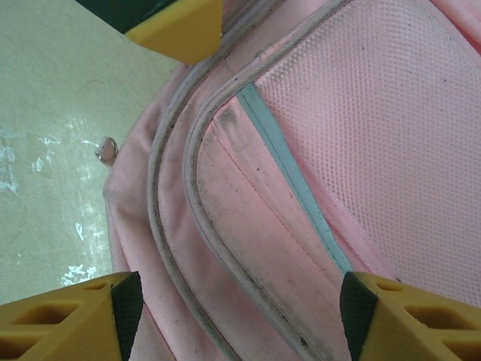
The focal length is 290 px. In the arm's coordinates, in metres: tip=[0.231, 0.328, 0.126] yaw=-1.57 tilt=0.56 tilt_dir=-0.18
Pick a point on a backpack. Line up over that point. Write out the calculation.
Backpack: at (225, 225)
Spot straight below the gripper: (236, 269)
Gap right in the picture ≈ -0.004 m
Gap up in the picture ≈ 0.019 m
Picture right, in the arm's axes = (cos(yaw), sin(yaw)) = (cos(-1.57), sin(-1.57)) = (0.001, -1.000)
Picture up, in the arm's axes = (-sin(yaw), cos(yaw)) = (1.000, 0.001)
Move = gap right × picture right + gap up × picture up = -0.004 × (0.001, -1.000) + 0.019 × (1.000, 0.001) = (0.019, 0.004) m
Goal = tip + move = (0.231, 0.328) + (0.019, 0.004) = (0.250, 0.332) m
Distance to move = √(0.019² + 0.004²) = 0.019 m
Lined up already (within 0.02 m)? 0.019 < 0.02, so yes
